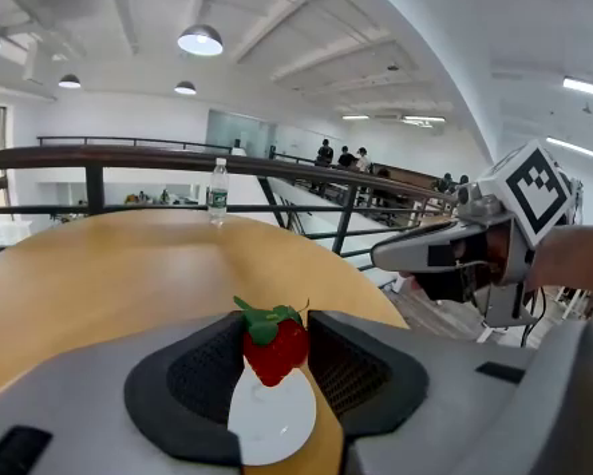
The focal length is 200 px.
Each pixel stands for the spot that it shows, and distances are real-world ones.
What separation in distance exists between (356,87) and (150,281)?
648.2cm

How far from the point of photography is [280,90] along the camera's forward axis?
5633 millimetres

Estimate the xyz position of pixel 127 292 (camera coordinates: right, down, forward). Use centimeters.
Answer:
(-31.0, 11.4, 30.1)

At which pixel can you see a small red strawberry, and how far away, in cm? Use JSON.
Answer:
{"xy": [273, 352], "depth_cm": 9.4}

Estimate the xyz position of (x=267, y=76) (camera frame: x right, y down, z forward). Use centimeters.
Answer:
(-83.1, -509.6, 516.5)

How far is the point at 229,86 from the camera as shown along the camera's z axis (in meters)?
4.831

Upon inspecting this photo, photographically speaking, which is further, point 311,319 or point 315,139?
point 315,139

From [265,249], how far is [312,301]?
229 millimetres

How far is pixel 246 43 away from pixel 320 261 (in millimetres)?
5620

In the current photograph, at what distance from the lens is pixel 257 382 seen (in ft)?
0.779

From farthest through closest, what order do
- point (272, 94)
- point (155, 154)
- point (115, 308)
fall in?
point (272, 94), point (155, 154), point (115, 308)

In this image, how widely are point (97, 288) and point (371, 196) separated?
458.7 cm

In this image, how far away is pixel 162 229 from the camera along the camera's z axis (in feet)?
1.780

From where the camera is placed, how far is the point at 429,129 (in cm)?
514.8

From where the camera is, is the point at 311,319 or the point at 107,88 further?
the point at 107,88

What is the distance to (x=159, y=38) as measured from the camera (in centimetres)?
267.2

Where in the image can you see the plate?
(269, 420)

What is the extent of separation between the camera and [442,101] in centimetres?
395.2

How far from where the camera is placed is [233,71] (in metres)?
4.591
